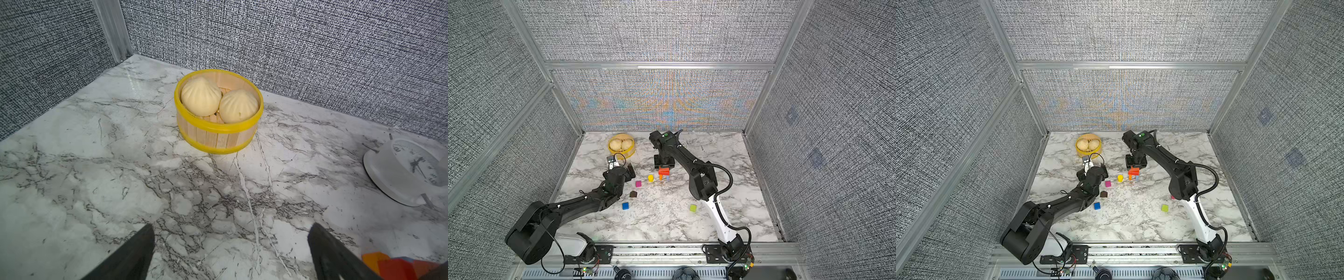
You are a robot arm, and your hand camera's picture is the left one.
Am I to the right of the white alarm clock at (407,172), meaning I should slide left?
no
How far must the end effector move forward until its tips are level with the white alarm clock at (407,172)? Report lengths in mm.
approximately 144 mm
